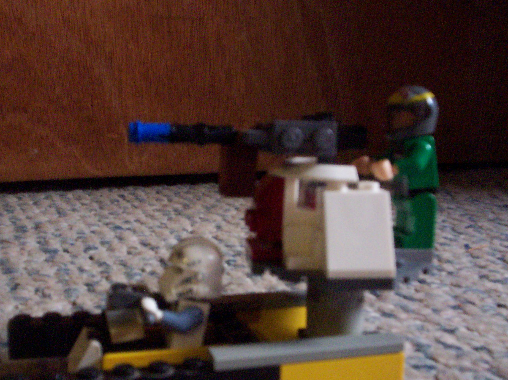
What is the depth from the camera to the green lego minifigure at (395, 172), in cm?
17.5
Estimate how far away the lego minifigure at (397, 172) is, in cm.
17.5
